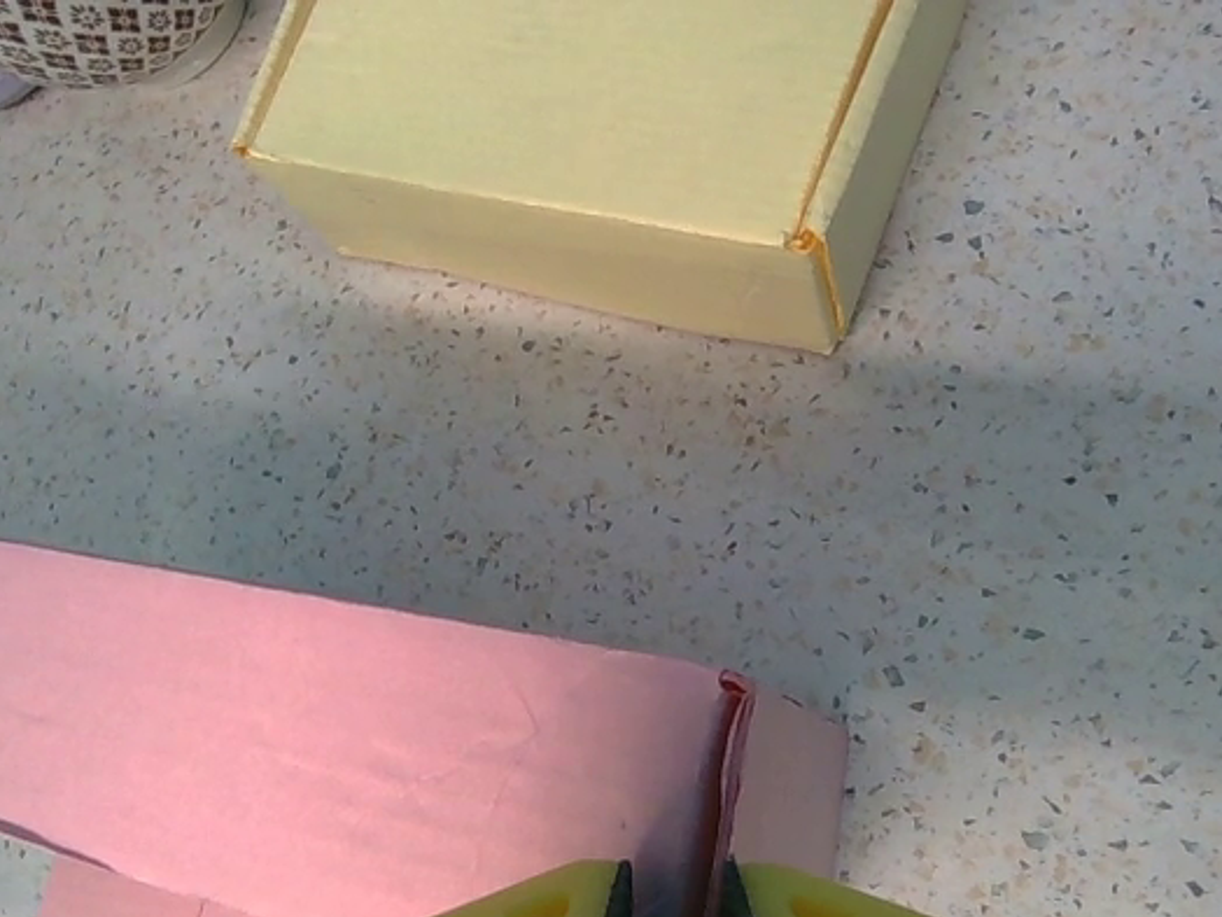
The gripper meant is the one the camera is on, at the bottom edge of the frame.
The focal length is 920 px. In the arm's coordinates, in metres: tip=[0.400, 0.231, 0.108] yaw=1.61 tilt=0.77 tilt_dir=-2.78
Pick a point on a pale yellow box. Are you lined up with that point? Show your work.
Pale yellow box: pixel (686, 164)
Spot straight below the gripper: (679, 908)
Offset right in the picture ≈ -0.013 m
Offset up in the picture ≈ 0.132 m
Picture right, in the arm's axes = (cos(yaw), sin(yaw)) = (cos(1.61), sin(1.61)) = (-0.039, 0.999)
Picture up, in the arm's axes = (-sin(yaw), cos(yaw)) = (-0.999, -0.039)
Move = offset right × picture right + offset up × picture up = -0.013 × (-0.039, 0.999) + 0.132 × (-0.999, -0.039) = (-0.131, -0.018) m
Target = tip + move = (0.400, 0.231) + (-0.131, -0.018) = (0.269, 0.213) m
Distance to move = √((-0.131)² + (-0.018)²) = 0.132 m
Lined up (within 0.02 m)? 0.132 ≥ 0.02, so no
